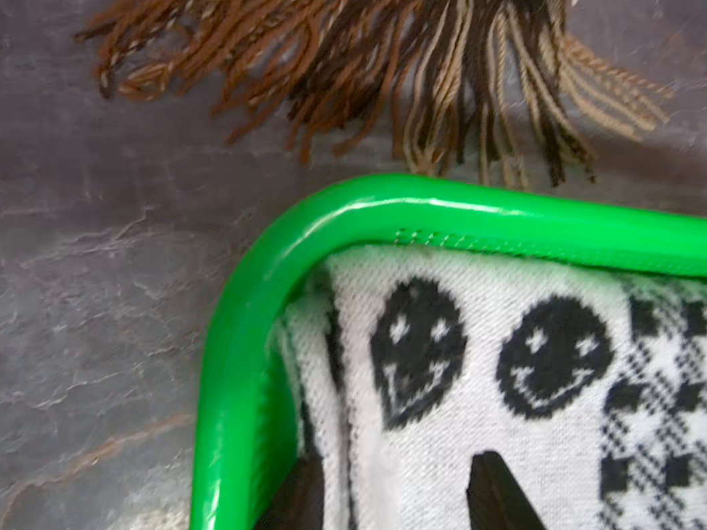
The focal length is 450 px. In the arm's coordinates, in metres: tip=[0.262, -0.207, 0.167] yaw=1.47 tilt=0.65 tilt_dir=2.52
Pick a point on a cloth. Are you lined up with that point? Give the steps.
Cloth: pixel (640, 391)
Spot straight below the gripper: (326, 384)
Offset right in the picture ~ 0.162 m
Offset up in the picture ~ -0.020 m
Picture right, in the arm's axes = (cos(yaw), sin(yaw)) = (cos(1.47), sin(1.47)) = (0.101, 0.995)
Picture up, in the arm's axes = (-sin(yaw), cos(yaw)) = (-0.995, 0.101)
Move = offset right * picture right + offset up * picture up = 0.162 * (0.101, 0.995) + (-0.020) * (-0.995, 0.101) = (0.036, 0.159) m
Target = tip + move = (0.262, -0.207) + (0.036, 0.159) = (0.298, -0.048) m
Distance to move = sqrt(0.036**2 + 0.159**2) = 0.163 m
Lined up (within 0.02 m)? 0.163 >= 0.02, so no
